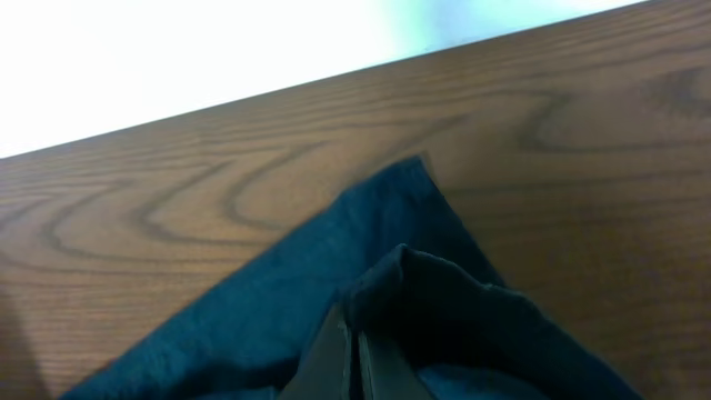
Is the surface at (46, 215) nearer than 15 cm to the camera or not? True or false?

False.

Quick check: how far is the surface at (28, 91) from the surface at (593, 61)?

About 45.4 cm.

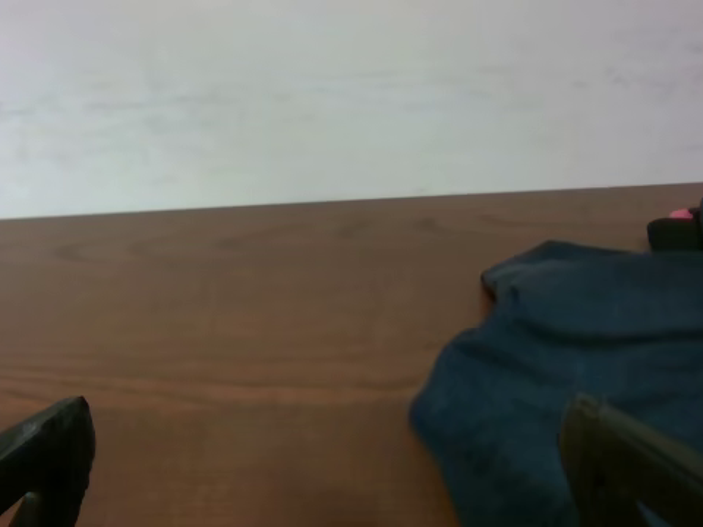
Is the surface at (697, 333) nearer than 60 cm to the camera or not? True or false?

True.

Quick check: how far is the surface at (472, 357) from the surface at (498, 218)?

About 28.9 cm.

